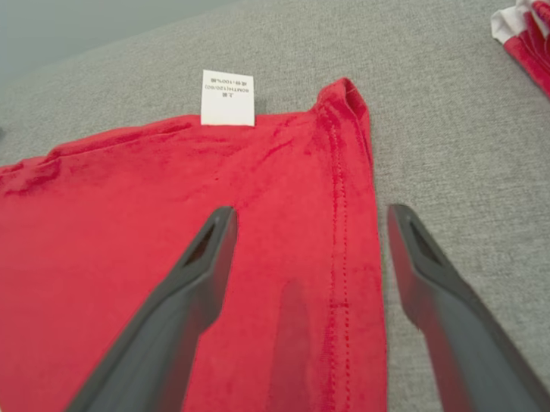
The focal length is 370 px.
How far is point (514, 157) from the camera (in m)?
0.147
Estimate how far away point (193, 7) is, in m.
0.608
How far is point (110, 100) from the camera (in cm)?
26.2
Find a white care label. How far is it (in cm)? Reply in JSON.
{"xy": [228, 88], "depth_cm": 18.9}
